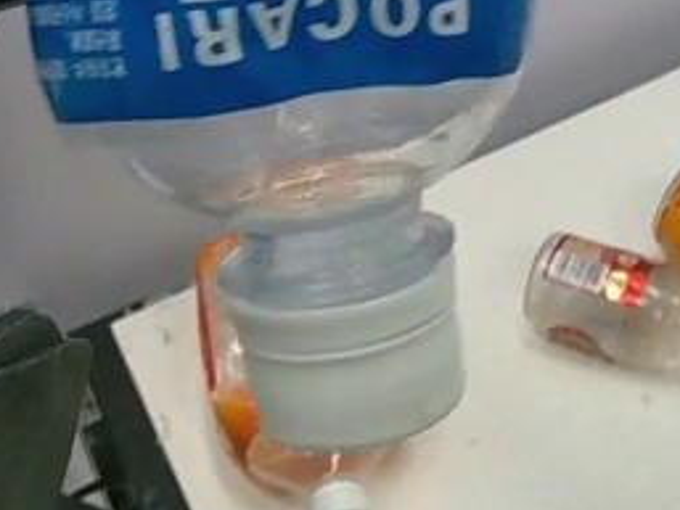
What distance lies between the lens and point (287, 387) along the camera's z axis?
5.71 inches

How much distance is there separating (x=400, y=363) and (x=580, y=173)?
636 millimetres

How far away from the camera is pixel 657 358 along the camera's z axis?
0.629m

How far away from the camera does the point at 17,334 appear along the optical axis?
136 millimetres

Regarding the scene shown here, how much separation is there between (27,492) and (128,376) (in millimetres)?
580

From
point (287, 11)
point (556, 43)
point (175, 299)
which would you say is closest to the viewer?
point (287, 11)

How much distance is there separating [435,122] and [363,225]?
1.6 cm

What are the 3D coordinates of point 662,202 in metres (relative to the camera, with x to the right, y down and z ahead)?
(0.189, -0.031, 0.657)

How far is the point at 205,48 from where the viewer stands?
11.9cm

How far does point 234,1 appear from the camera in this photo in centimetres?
11.8

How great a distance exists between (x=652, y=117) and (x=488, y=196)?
0.443ft

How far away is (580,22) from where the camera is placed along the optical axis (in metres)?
0.803

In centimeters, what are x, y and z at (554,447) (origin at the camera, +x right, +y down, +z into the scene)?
(11.6, 10.3, 61.5)

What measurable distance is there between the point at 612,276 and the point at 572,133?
194 mm

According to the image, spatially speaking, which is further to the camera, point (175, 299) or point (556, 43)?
point (556, 43)

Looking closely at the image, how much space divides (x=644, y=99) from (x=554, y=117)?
0.076m

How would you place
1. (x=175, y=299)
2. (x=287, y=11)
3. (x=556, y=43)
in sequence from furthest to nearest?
(x=556, y=43) > (x=175, y=299) > (x=287, y=11)

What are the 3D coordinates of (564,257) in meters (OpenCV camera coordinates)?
(0.126, 0.001, 0.633)

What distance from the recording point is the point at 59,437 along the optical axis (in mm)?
148

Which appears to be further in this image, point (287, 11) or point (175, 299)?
point (175, 299)

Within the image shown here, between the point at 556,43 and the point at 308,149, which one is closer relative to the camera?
the point at 308,149

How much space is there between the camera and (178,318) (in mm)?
731

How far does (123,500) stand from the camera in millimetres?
661
